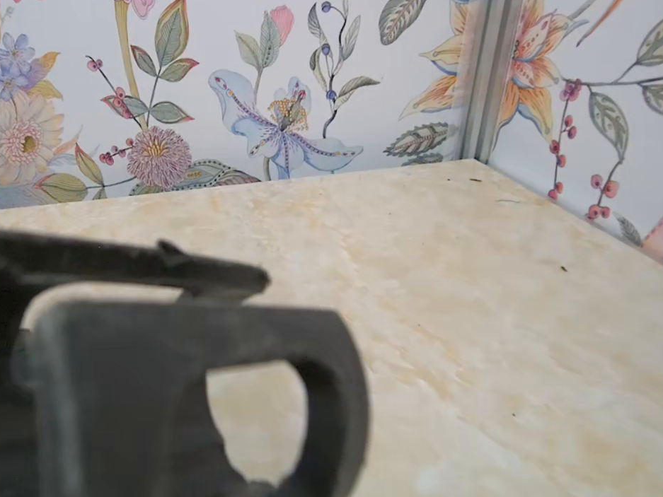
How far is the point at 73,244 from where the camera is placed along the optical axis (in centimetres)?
5.4

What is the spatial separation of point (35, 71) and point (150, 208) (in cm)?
22.1

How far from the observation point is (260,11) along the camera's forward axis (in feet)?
1.94

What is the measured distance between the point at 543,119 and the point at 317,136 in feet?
0.86

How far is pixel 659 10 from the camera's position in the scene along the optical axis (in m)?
0.53

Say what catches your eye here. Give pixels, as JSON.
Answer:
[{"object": "mic clip", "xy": [114, 429]}]

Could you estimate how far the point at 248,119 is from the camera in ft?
2.11

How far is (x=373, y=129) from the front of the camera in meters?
0.71

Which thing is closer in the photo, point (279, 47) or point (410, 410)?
point (410, 410)

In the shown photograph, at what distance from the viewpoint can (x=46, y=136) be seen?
558mm

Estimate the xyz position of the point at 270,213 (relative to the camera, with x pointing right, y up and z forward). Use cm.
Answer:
(-7.4, 3.8, 55.7)

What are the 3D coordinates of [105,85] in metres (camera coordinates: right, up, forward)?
(-0.288, 0.198, 0.561)

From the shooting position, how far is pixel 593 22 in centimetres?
58.8

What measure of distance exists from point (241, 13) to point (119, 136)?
21.4 cm

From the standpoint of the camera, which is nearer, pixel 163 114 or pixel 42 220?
pixel 42 220

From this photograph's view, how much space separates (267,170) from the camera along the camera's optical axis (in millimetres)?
683

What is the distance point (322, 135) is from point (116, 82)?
0.947ft

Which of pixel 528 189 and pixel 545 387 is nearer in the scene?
pixel 545 387
